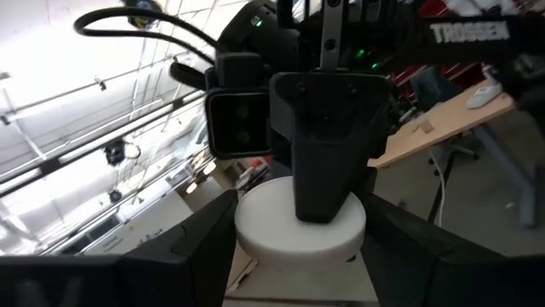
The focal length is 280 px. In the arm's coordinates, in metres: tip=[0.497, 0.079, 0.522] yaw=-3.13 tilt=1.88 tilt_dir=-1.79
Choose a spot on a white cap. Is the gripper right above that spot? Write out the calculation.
White cap: pixel (300, 226)
Where the gripper would land: (299, 204)
Gap right in the image ≈ -0.004 m
Gap up in the image ≈ -0.020 m
Image right, in the arm's axes = (cos(yaw), sin(yaw)) = (cos(-3.13), sin(-3.13)) = (-1.000, -0.012)
Image up, in the arm's axes = (-sin(yaw), cos(yaw)) = (0.012, -1.000)
Move = gap right × image right + gap up × image up = -0.004 × (-1.000, -0.012) + (-0.020) × (0.012, -1.000) = (0.004, 0.020) m
New position = tip + move = (0.497, 0.079) + (0.004, 0.020) = (0.501, 0.099) m
Length of the move = √(0.004² + 0.020²) = 0.02040 m
Lined up (within 0.02 m)? 0.02040 ≥ 0.02, so no
